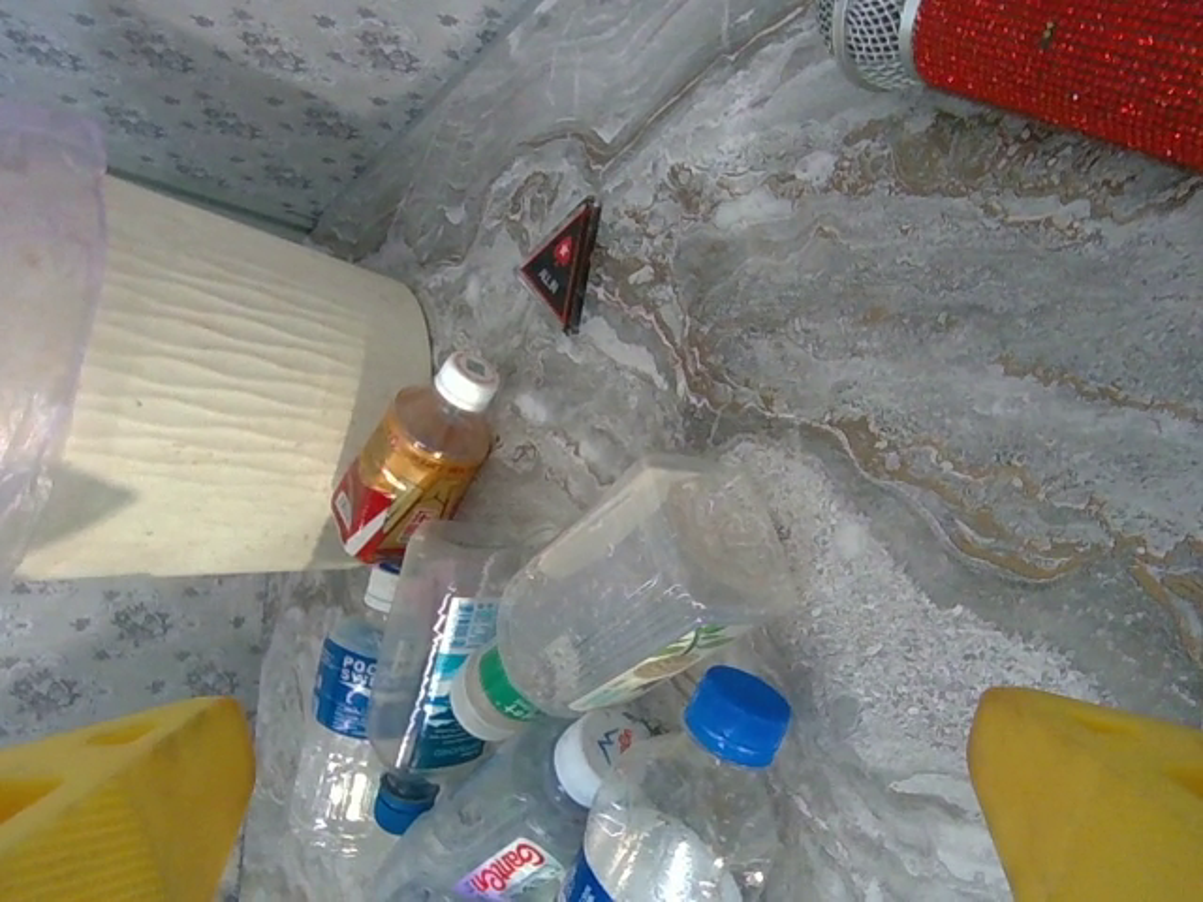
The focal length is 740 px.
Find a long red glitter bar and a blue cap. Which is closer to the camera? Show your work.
Long red glitter bar: pixel (1109, 70), depth ≈ 16.3 cm
Blue cap: pixel (737, 715), depth ≈ 22.0 cm
Compare the depths: 16.3 < 22.0
Answer: long red glitter bar
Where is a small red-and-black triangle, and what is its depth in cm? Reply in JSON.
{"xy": [553, 271], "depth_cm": 37.7}
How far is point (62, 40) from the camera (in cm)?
53.6
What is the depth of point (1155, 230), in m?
0.183
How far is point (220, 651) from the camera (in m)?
0.714
